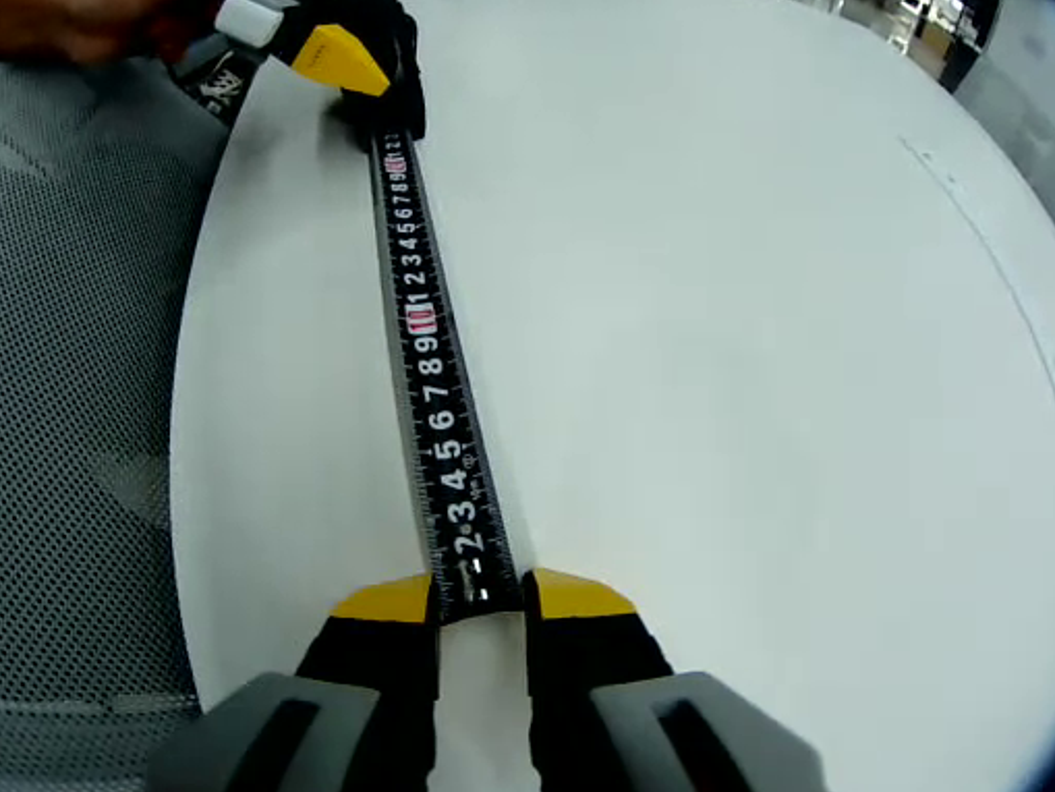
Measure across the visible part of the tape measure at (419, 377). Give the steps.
True span ≈ 2.4 cm
Edge pixels: (396, 383), (463, 368)
Span in pixels = √((463 − 396)² + (383 − 368)²) = 69 px
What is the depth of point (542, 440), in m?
0.145
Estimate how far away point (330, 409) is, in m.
0.157
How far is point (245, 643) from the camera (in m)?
0.119
